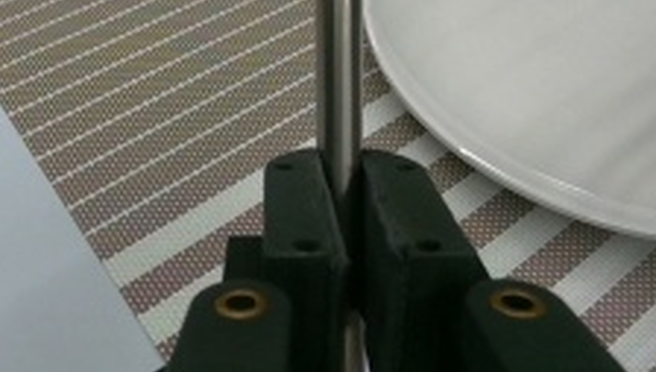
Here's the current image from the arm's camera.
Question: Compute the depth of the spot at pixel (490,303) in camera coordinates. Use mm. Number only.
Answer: 73

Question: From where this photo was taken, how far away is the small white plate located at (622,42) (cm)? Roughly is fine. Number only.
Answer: 26

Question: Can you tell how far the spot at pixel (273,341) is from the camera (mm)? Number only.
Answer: 65

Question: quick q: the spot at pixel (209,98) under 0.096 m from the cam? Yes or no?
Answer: No

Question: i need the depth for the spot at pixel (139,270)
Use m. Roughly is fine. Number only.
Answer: 0.20

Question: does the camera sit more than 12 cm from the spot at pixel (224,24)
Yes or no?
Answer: Yes

